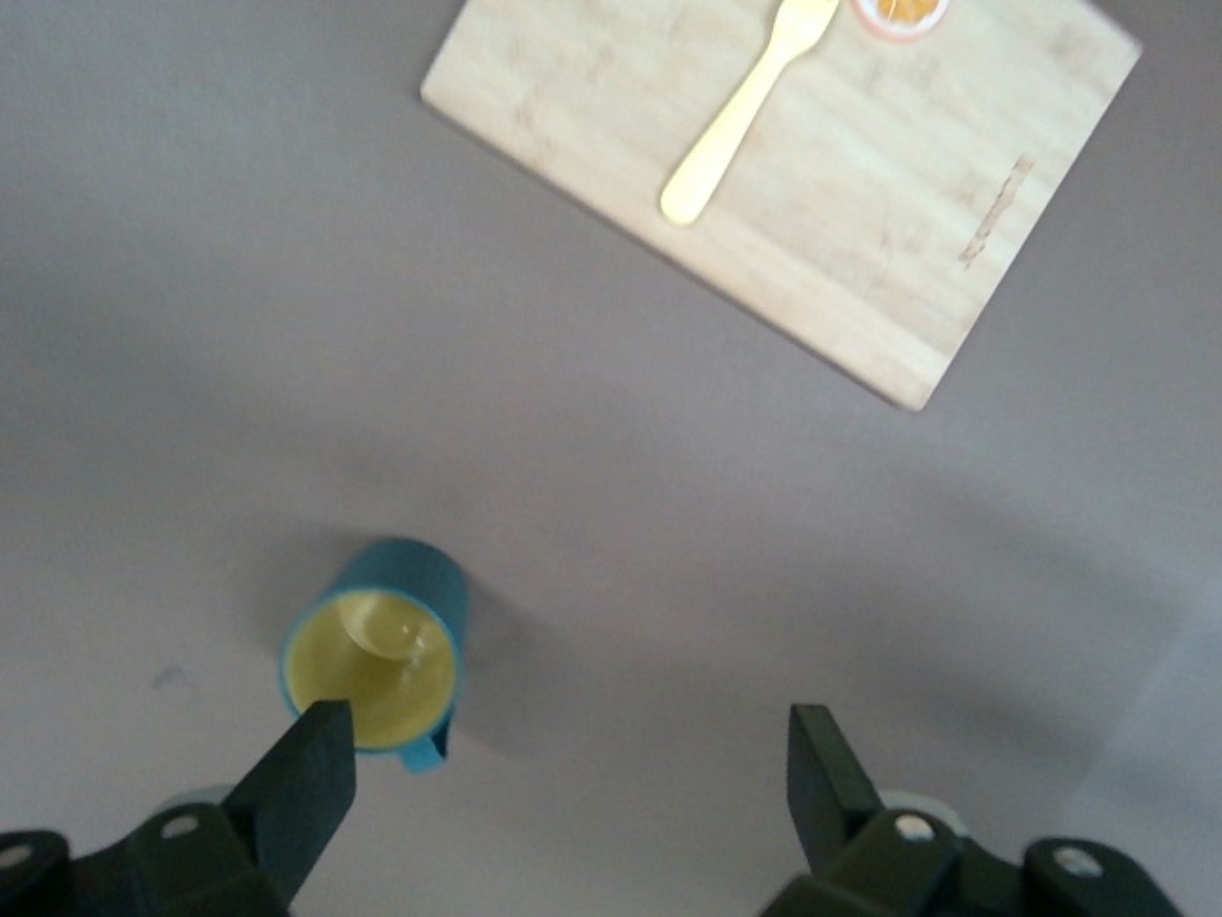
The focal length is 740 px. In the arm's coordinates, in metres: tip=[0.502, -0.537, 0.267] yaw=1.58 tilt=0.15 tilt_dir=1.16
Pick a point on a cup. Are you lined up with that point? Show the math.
Cup: at (375, 644)
Spot straight below the gripper: (533, 505)
Gap right in the image ≈ -0.091 m
Gap up in the image ≈ -0.070 m
Image right, in the arm's axes = (cos(yaw), sin(yaw)) = (cos(1.58), sin(1.58)) = (-0.009, 1.000)
Image up, in the arm's axes = (-sin(yaw), cos(yaw)) = (-1.000, -0.009)
Move = gap right × image right + gap up × image up = -0.091 × (-0.009, 1.000) + (-0.070) × (-1.000, -0.009) = (0.071, -0.090) m
New position = tip + move = (0.502, -0.537) + (0.071, -0.090) = (0.573, -0.627) m
Length of the move = √(0.071² + (-0.090)²) = 0.115 m
Lined up (within 0.02 m)? 0.115 ≥ 0.02, so no
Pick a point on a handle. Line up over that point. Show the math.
Handle: at (694, 182)
Spot straight below the gripper: (533, 505)
Gap right in the image ≈ 0.090 m
Gap up in the image ≈ 0.176 m
Image right, in the arm's axes = (cos(yaw), sin(yaw)) = (cos(1.58), sin(1.58)) = (-0.009, 1.000)
Image up, in the arm's axes = (-sin(yaw), cos(yaw)) = (-1.000, -0.009)
Move = gap right × image right + gap up × image up = 0.090 × (-0.009, 1.000) + 0.176 × (-1.000, -0.009) = (-0.177, 0.088) m
New position = tip + move = (0.502, -0.537) + (-0.177, 0.088) = (0.325, -0.449) m
Length of the move = √((-0.177)² + 0.088²) = 0.198 m
Lined up already (within 0.02 m)? 0.198 ≥ 0.02, so no
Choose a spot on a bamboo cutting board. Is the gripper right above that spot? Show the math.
Bamboo cutting board: at (892, 176)
Spot straight below the gripper: (533, 505)
Gap right in the image ≈ 0.205 m
Gap up in the image ≈ 0.183 m
Image right, in the arm's axes = (cos(yaw), sin(yaw)) = (cos(1.58), sin(1.58)) = (-0.009, 1.000)
Image up, in the arm's axes = (-sin(yaw), cos(yaw)) = (-1.000, -0.009)
Move = gap right × image right + gap up × image up = 0.205 × (-0.009, 1.000) + 0.183 × (-1.000, -0.009) = (-0.185, 0.203) m
New position = tip + move = (0.502, -0.537) + (-0.185, 0.203) = (0.317, -0.334) m
Length of the move = √((-0.185)² + 0.203²) = 0.275 m
Lined up (within 0.02 m)? 0.275 ≥ 0.02, so no
